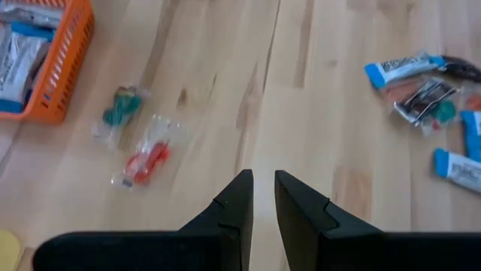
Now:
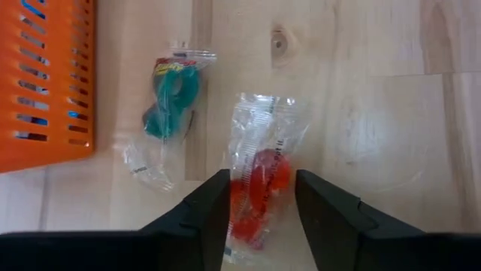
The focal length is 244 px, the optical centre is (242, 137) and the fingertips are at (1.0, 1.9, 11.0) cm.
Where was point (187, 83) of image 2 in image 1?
[133, 103]
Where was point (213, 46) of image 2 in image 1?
[151, 89]
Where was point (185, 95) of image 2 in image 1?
[130, 108]
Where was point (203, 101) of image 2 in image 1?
[137, 114]
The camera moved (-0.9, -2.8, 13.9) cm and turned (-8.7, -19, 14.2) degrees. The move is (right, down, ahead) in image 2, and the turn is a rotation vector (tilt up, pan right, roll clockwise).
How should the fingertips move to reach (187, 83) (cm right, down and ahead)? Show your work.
Match in image 1: (133, 103)
Lens distortion: small
Corrected for the turn = (133, 103) rotated by (8.7, 19, -14.2) degrees = (209, 86)
Shift in x = 209 - 187 = 22 px
Pixels from centre = 209 - 242 = -33 px
Depth = (focal length * move right - pixels from centre * move ahead) / shift = (244 * (-0.9) - (-33) * 13.9) / 22 = (-219.6 - (-458.7)) / 22 = 239.1 / 22 = 10.9 cm
Right of the camera = (x - centre x) * depth / focal length = (187 - 242) * 10.9 / 244 = -2.5 cm
Down from the camera = (y - centre y) * depth / focal length = (83 - 137) * 10.9 / 244 = -2.4 cm
Offset = (right, down, depth) - fingertips = (-2.5, -2.4, 10.9) - (1.0, 1.9, 11.0) = (-3.5, -4.3, -0.1) cm
Between the fingers? no
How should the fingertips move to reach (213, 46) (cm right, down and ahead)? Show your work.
Match in image 1: (151, 89)
Lens distortion: small
Corrected for the turn = (151, 89) rotated by (8.7, 19, -14.2) degrees = (221, 68)
Shift in y = 68 - 46 = 22 px
Pixels from centre = 68 - 137 = -69 px
Depth = (focal length * move down - pixels from centre * move ahead) / shift = (244 * (-2.8) - (-69) * 13.9) / 22 = (-683.2 - (-959.1)) / 22 = 275.9 / 22 = 12.5 cm
Right of the camera = (x - centre x) * depth / focal length = (213 - 242) * 12.5 / 244 = -1.5 cm
Down from the camera = (y - centre y) * depth / focal length = (46 - 137) * 12.5 / 244 = -4.7 cm
Offset = (right, down, depth) - fingertips = (-1.5, -4.7, 12.5) - (1.0, 1.9, 11.0) = (-2.5, -6.6, 1.5) cm
Between the fingers? no
